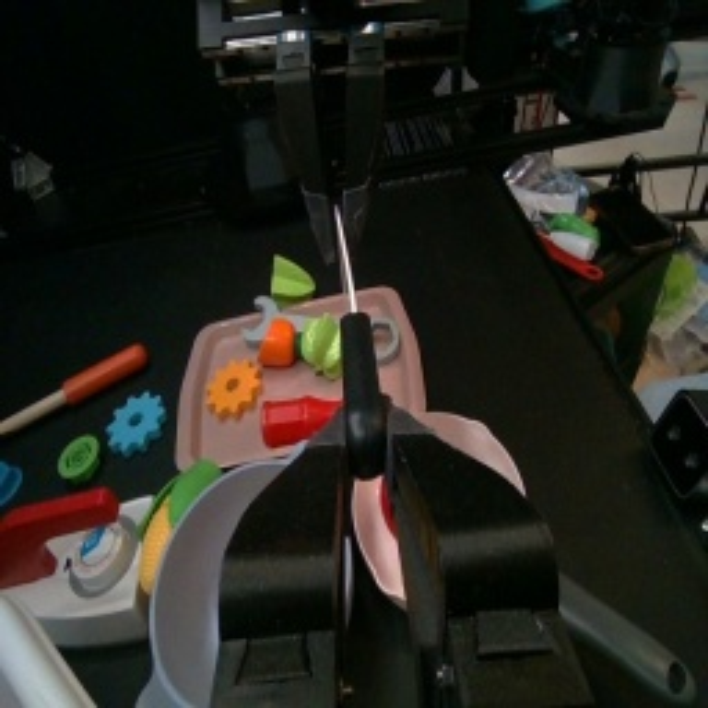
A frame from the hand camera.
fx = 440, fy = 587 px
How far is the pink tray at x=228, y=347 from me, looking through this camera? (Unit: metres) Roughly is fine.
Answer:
~0.44 m
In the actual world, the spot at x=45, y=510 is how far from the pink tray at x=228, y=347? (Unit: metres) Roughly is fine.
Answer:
~0.20 m
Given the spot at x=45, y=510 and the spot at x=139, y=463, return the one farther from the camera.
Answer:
The spot at x=139, y=463
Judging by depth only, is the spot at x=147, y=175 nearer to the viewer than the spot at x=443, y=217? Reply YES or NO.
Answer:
NO
